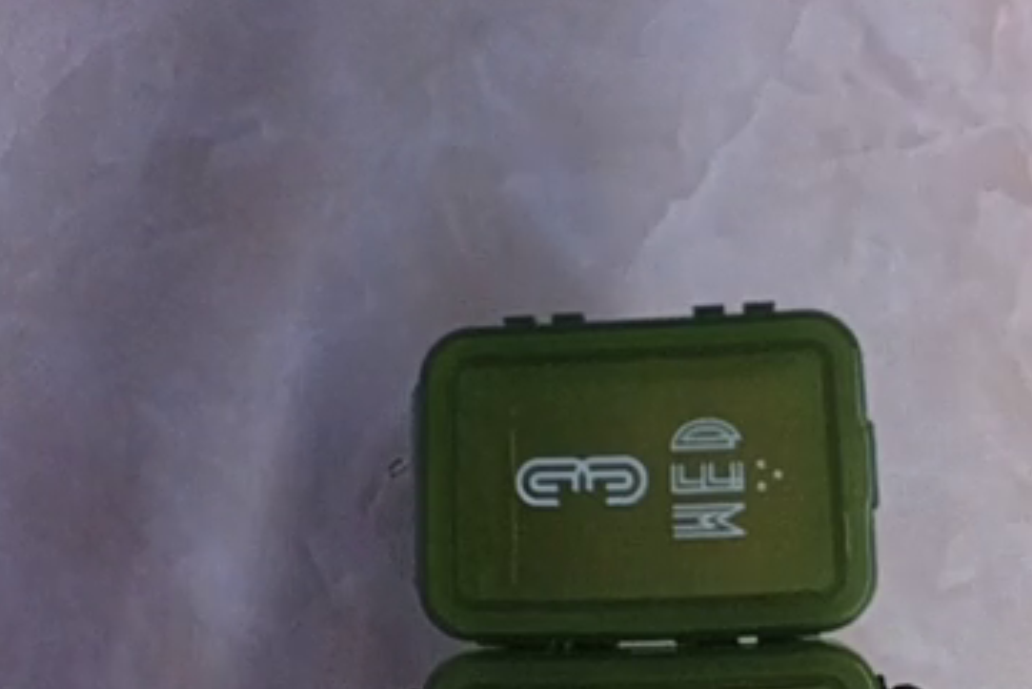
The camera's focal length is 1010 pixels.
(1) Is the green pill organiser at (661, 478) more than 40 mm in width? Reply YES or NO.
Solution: NO
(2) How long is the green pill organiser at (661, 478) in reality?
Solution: 40 mm
